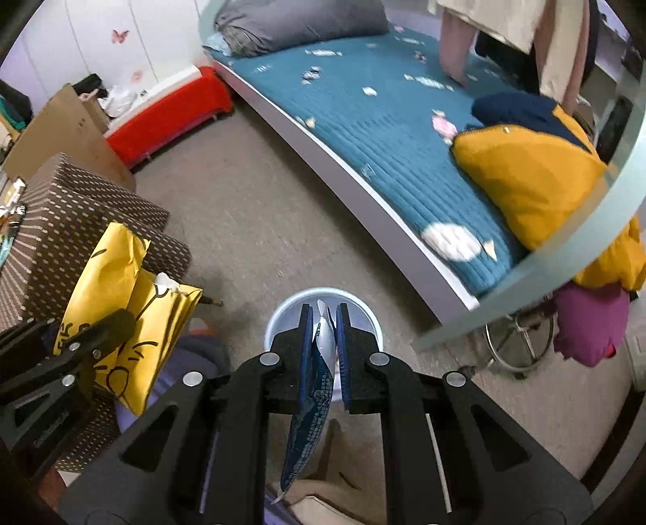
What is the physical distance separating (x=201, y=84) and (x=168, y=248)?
1282mm

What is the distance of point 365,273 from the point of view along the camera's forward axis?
0.83 meters

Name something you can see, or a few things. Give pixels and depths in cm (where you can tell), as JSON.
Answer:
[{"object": "cardboard box", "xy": [56, 129]}, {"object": "pale blue round trash bin", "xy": [282, 315], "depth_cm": 53.4}]

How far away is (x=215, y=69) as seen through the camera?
3.851 feet

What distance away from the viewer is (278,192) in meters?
1.02

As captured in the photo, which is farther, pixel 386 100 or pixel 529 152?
pixel 386 100

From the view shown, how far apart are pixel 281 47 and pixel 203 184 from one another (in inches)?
30.49

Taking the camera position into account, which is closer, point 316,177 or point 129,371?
point 129,371

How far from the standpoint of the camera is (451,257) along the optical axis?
0.37 m

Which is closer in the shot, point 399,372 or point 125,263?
point 399,372

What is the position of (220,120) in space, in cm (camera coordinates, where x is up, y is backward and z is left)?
(82.1, -134.9, 67.1)

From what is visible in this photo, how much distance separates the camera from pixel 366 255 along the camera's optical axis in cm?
85.5

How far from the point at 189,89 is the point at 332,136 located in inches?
44.55

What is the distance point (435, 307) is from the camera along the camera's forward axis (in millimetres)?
461

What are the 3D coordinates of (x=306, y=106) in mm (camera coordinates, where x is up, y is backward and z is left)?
(392, -606, 52)

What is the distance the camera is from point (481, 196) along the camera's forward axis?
1.323 ft

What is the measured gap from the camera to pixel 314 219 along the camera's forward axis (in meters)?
0.94
